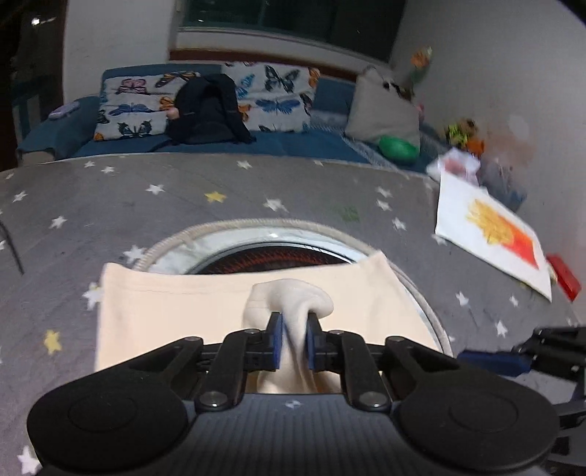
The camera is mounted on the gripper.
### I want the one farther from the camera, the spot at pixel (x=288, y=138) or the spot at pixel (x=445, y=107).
Farther: the spot at pixel (x=445, y=107)

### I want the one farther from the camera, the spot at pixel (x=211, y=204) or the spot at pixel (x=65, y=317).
Farther: the spot at pixel (x=211, y=204)

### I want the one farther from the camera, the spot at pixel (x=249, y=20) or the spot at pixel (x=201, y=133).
Farther: the spot at pixel (x=249, y=20)

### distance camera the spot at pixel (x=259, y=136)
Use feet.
4.6 feet.

